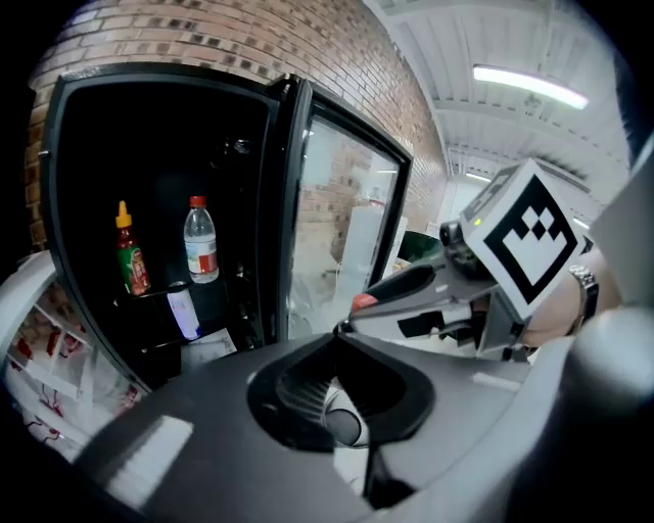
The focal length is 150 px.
Which is nearer in depth, the spot at column 306, row 131 or the red cap at pixel column 198, row 202?
Answer:
The spot at column 306, row 131.
Which sits closer to the camera, the spot at column 189, row 304 or the spot at column 448, row 303, in this frame?
Answer:
The spot at column 448, row 303.
Tell me whether the spot at column 255, row 225 is closer to the camera than the spot at column 444, row 275. (yes/no)
Answer:
No.
Distance of the spot at column 436, row 137 from camera < 1000 mm? (yes/no)
Answer:
No.
Along the viewing direction, how far away is the spot at column 276, row 296, in millimetres?
Answer:
268 mm.
Measure the red cap at pixel column 198, row 202 to the spot at column 448, row 303, straight line. (in millimetres)
Answer:
384 mm.
If you measured straight from the spot at column 276, row 296 to the spot at column 436, row 137 with a ruler, what would you get, in millimetres?
Answer:
3351 mm.
